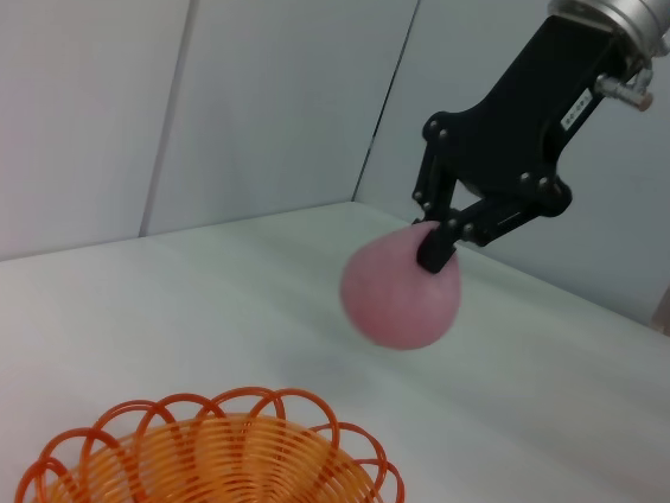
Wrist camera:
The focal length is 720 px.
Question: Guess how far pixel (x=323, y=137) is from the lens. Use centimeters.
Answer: 80.6

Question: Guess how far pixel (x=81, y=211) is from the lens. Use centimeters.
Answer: 54.0

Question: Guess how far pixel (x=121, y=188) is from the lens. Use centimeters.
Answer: 56.5

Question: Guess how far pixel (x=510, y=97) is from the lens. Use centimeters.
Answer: 35.9

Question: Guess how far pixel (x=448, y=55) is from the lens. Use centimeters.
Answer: 87.3

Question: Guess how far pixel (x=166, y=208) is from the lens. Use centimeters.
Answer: 62.4

